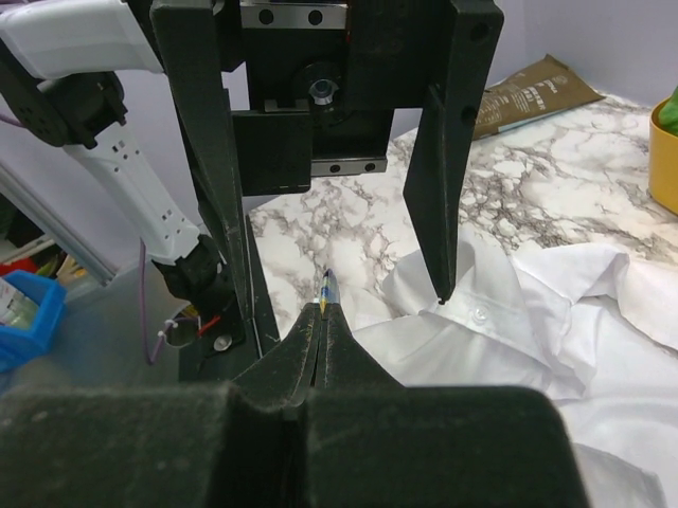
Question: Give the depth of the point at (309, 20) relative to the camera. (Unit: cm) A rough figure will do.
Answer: ~17 centimetres

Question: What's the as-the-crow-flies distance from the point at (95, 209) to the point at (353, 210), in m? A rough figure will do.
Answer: ~0.52 metres

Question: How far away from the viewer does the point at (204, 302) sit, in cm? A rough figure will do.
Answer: ~65 centimetres

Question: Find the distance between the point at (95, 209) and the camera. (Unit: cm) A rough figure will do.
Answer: ~83 centimetres

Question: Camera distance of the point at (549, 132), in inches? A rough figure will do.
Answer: ~29 inches

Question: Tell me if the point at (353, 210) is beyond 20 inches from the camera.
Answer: Yes

